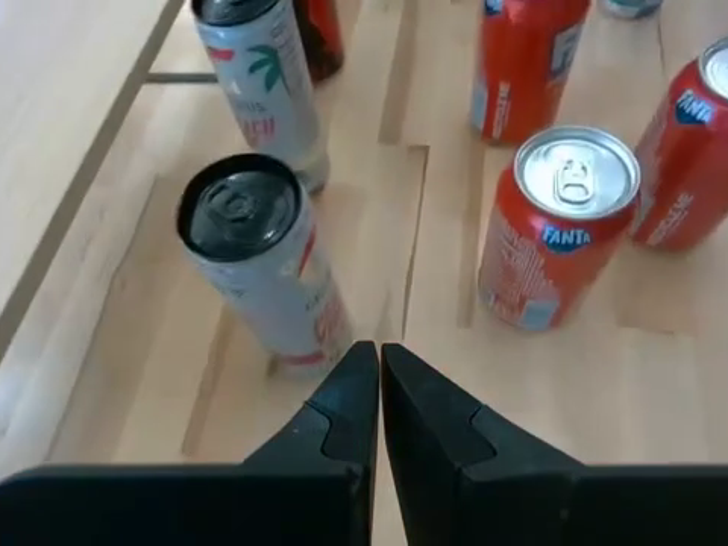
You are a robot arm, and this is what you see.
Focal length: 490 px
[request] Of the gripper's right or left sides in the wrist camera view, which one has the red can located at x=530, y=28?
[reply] right
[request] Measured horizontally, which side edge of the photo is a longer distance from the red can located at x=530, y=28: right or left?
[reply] left
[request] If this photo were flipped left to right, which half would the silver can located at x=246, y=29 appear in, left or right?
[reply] right
